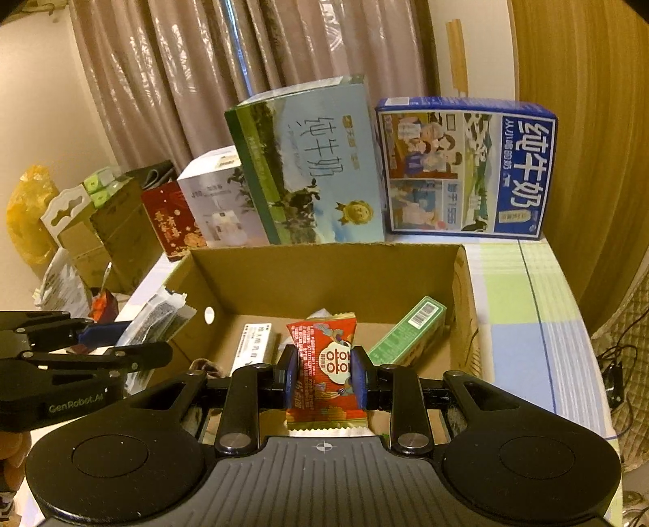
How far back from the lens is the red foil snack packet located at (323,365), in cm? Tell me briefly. Its depth is about 13.7 cm.
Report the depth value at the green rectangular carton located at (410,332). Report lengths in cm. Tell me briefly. I'd estimate 30.6 cm.
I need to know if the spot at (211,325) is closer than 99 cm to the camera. yes
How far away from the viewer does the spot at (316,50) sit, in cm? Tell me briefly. 100.8 cm from the camera.
